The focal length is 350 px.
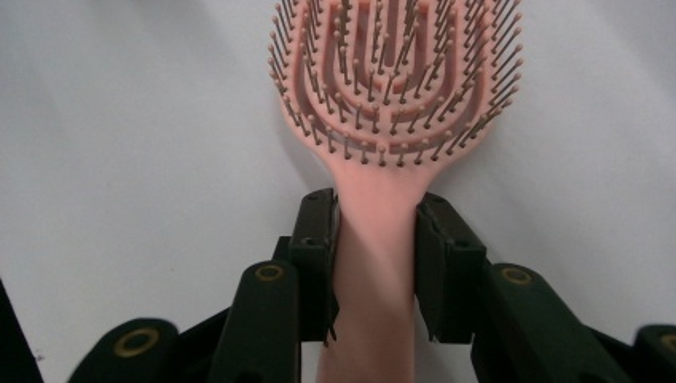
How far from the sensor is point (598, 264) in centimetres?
10.5

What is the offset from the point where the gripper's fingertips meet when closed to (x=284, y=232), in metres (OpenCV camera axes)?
(-0.026, 0.007, 0.000)

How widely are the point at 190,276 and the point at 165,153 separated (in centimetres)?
4.3

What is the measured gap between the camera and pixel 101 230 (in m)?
0.12

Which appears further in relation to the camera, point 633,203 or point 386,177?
point 633,203

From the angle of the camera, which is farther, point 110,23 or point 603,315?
point 110,23

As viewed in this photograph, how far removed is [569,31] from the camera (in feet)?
0.39

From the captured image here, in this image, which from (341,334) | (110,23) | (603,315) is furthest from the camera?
(110,23)

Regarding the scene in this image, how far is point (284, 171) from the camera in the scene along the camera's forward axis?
11.6 cm

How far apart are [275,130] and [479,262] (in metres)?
0.08

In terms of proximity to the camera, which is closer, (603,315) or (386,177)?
(386,177)

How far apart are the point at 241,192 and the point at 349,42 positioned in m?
0.06

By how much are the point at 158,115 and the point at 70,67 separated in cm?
4.0

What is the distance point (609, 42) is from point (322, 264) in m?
0.12

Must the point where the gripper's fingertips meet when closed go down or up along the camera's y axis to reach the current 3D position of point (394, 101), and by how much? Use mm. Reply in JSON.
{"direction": "up", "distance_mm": 29}

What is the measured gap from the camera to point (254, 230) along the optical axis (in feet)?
0.37

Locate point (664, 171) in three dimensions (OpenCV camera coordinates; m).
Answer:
(0.103, -0.006, 0.109)

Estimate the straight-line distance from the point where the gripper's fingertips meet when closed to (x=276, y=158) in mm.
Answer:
34

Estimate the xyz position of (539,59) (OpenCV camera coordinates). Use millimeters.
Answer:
(69, -45, 117)

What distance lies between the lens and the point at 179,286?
0.11 metres

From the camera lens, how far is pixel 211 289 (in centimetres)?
11.1

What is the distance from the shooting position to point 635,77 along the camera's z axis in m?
0.11

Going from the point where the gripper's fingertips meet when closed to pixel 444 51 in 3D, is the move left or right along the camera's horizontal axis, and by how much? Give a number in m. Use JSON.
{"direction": "right", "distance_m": 0.019}

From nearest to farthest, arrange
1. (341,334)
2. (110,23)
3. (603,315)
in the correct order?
(341,334), (603,315), (110,23)

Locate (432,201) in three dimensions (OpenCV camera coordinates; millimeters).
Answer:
(24, 3, 86)

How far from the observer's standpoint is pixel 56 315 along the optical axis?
0.368 ft

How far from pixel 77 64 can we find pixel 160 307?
0.309ft
